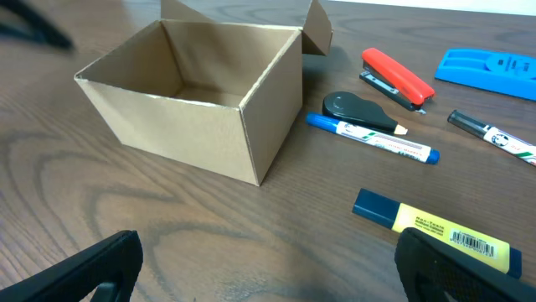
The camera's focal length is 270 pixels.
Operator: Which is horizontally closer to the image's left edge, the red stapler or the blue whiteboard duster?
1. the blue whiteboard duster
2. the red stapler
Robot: 2
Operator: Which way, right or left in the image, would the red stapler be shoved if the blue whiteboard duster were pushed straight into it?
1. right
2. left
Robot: 2
